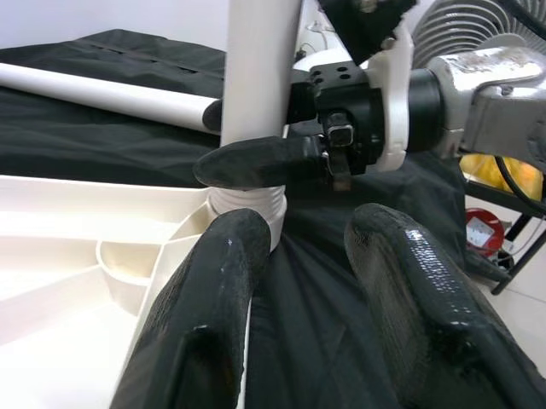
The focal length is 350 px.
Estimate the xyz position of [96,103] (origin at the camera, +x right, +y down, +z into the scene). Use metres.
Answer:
(-0.204, -0.106, 0.386)

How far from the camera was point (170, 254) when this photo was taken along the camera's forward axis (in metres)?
0.199

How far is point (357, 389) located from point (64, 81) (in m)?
0.424

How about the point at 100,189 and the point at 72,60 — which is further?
the point at 72,60

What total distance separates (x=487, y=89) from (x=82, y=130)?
1.138 feet

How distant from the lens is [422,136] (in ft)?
0.658

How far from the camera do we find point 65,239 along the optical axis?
0.212 meters

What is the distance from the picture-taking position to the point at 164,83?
0.467 metres

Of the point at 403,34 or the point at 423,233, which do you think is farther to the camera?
the point at 403,34

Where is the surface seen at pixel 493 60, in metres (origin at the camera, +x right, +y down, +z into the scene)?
(0.119, -0.076, 0.194)

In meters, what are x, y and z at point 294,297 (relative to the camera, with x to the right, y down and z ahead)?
(0.010, 0.067, 0.233)

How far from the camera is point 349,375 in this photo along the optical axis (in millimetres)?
197

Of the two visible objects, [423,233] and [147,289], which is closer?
[423,233]

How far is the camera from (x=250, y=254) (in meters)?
0.084

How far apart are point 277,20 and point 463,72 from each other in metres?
0.105

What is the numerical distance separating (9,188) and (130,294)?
0.132m

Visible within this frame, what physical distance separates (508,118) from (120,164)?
0.292 m

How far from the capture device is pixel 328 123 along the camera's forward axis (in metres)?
0.179

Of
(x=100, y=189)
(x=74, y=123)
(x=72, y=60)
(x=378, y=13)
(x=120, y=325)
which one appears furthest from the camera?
(x=72, y=60)

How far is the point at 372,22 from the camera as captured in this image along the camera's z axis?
0.501ft

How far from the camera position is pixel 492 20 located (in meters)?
0.424

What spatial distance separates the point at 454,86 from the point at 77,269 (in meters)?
0.246

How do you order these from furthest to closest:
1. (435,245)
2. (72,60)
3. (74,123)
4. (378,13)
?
1. (72,60)
2. (74,123)
3. (378,13)
4. (435,245)
